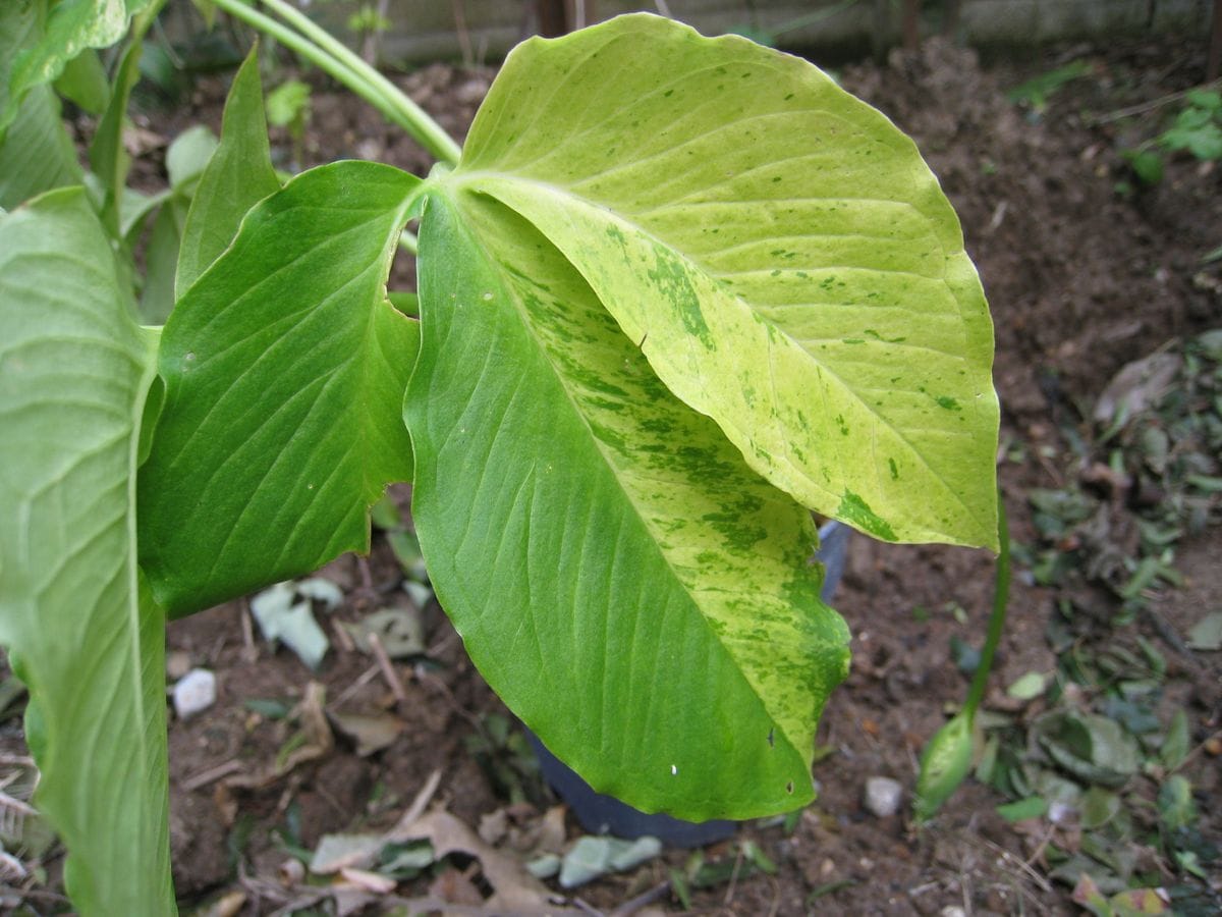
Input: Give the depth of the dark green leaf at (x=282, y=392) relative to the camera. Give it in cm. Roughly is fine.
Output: The dark green leaf at (x=282, y=392) sits 28 cm from the camera.
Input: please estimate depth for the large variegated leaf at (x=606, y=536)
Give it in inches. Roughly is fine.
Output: The depth of the large variegated leaf at (x=606, y=536) is 11 in.
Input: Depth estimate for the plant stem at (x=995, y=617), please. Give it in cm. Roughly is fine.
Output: Along the camera's viewing axis, the plant stem at (x=995, y=617) is 38 cm out.
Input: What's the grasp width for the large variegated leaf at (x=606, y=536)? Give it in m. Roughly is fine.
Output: The width across the large variegated leaf at (x=606, y=536) works out to 0.08 m.
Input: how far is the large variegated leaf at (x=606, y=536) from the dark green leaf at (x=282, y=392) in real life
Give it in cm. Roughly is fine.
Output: Measured point to point, the dark green leaf at (x=282, y=392) and the large variegated leaf at (x=606, y=536) are 8 cm apart.
